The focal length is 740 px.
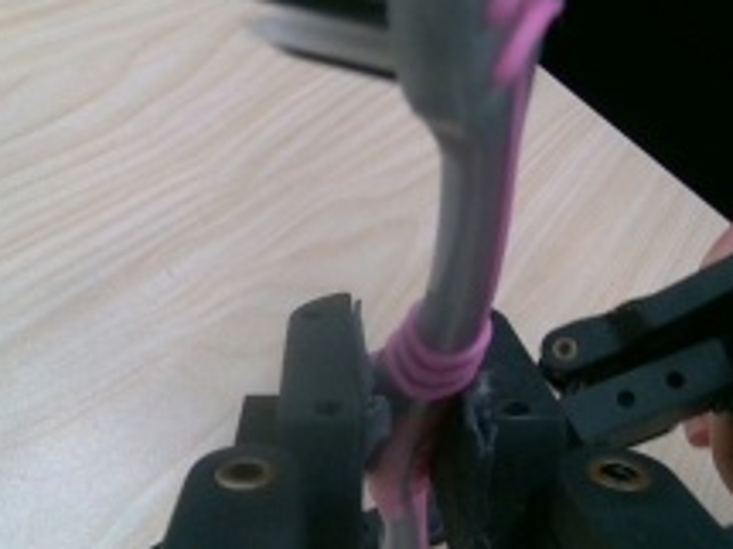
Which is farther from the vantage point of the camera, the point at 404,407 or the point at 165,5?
the point at 165,5

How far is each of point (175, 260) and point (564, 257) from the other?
0.19 meters

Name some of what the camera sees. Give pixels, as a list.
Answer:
- toothbrush [451, 243]

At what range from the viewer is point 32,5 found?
0.971ft

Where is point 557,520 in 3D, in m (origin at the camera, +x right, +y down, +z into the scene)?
(0.019, 0.024, 0.073)

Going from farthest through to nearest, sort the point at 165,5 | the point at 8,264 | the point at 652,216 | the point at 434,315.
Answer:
the point at 652,216
the point at 165,5
the point at 8,264
the point at 434,315

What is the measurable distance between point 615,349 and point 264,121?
0.665ft

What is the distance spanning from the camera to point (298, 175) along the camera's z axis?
1.001ft

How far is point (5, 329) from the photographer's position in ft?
0.68

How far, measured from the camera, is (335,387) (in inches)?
3.27

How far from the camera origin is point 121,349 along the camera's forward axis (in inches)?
8.68

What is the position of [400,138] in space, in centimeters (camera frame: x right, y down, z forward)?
(1.5, -6.4, 35.3)

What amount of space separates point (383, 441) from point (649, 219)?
1.187ft

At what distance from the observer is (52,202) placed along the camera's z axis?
0.24 m

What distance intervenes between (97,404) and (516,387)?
157 millimetres

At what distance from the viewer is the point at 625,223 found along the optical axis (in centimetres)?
40.1

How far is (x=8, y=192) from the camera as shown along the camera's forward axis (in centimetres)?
23.6

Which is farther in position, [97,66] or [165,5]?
[165,5]
